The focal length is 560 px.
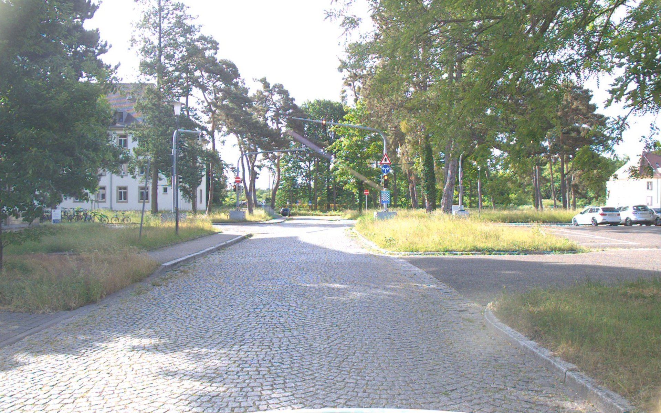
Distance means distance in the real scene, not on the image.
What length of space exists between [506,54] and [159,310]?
19.9 ft

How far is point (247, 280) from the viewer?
11409mm

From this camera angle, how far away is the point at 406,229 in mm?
22084

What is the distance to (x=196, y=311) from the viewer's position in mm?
8114

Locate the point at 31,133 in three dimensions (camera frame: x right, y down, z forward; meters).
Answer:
(-5.69, -1.25, 10.39)

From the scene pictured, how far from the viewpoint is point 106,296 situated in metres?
9.76

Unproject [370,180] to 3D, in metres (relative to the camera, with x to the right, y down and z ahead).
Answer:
(4.49, -2.77, 71.73)

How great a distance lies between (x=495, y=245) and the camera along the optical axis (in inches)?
749

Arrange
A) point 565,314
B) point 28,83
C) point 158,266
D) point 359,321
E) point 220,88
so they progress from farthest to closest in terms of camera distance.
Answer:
point 220,88 > point 158,266 > point 28,83 > point 359,321 > point 565,314

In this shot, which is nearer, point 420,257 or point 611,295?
point 611,295

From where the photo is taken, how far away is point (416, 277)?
41.7 ft

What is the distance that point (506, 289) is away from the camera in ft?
34.3

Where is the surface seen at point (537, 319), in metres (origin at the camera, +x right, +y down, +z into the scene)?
(2.49, 1.37, 6.85)

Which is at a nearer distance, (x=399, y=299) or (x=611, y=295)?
(x=611, y=295)

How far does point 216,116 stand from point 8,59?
53.2 m

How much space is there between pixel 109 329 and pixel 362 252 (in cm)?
1188

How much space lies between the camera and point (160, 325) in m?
7.42

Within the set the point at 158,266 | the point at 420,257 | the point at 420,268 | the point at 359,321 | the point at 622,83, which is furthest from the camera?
the point at 420,257

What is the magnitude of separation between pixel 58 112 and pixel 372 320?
25.2 feet

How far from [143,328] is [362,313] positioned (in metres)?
2.99

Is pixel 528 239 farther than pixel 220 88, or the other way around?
pixel 220 88

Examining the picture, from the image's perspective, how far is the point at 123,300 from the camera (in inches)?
381

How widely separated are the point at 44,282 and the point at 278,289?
400 centimetres
